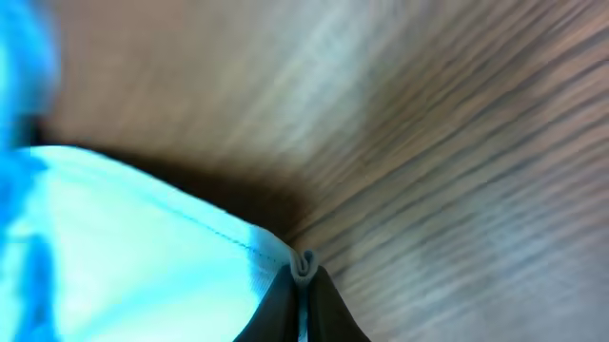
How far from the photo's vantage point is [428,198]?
135 mm

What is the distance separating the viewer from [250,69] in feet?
0.446

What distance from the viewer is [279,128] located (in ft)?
0.463

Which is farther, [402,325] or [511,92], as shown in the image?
[402,325]

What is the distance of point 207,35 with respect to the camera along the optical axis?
0.136 metres

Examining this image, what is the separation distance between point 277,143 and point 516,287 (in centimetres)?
12.6

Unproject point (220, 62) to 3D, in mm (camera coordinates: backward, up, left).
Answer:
(-138, 48, 37)

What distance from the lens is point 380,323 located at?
16.1 cm

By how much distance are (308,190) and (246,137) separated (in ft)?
0.127

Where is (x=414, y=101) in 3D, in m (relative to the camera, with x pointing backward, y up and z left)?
(-0.124, 0.028, -0.045)

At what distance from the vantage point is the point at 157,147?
16.0 centimetres

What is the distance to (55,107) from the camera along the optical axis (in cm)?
16.8

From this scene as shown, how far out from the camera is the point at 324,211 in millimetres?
148

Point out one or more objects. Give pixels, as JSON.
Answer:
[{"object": "rolled hem", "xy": [304, 266]}]

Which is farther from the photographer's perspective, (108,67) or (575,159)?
(108,67)

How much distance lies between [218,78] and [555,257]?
0.166 meters

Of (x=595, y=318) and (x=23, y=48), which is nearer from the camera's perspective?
(x=595, y=318)
